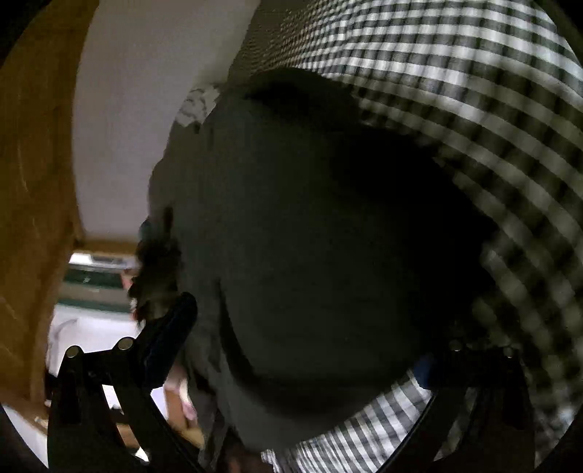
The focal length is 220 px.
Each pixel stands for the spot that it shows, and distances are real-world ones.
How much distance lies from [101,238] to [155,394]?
159.0 centimetres

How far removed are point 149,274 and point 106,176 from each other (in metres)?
0.910

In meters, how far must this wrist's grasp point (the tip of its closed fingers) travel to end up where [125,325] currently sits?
2.651

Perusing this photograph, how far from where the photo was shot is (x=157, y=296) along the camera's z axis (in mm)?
437

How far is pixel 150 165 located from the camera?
37.29 inches

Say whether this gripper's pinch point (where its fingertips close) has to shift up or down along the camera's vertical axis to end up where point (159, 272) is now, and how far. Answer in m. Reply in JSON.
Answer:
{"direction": "down", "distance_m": 0.044}

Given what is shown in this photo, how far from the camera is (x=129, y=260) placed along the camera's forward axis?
4.096 feet

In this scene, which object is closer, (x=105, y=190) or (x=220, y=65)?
(x=220, y=65)

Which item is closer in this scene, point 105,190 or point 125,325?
point 105,190

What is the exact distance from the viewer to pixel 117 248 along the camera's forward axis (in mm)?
1179

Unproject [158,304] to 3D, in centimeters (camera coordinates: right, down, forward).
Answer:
(-31.9, 16.4, 45.5)

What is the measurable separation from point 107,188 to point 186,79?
28.82 inches

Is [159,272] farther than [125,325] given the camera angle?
No

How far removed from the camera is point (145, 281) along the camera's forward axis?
0.416 meters

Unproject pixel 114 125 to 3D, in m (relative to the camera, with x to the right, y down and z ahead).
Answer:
(-0.841, -0.526, 0.721)

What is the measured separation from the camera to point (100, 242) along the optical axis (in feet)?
3.693

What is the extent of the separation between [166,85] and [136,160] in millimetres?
408

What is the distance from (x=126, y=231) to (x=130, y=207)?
20.7 cm

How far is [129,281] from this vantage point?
1.385 m

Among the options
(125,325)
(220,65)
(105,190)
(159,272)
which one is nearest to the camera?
(159,272)

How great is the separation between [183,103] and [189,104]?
160 mm

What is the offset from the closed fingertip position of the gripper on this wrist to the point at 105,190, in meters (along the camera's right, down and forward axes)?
(-1.038, -0.293, 0.793)

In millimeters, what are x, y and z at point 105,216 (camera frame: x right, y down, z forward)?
(-1142, -123, 1028)

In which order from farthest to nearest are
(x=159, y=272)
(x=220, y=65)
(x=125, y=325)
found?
(x=125, y=325) > (x=220, y=65) > (x=159, y=272)

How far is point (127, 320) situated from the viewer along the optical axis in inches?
72.42

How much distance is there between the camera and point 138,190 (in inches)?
39.92
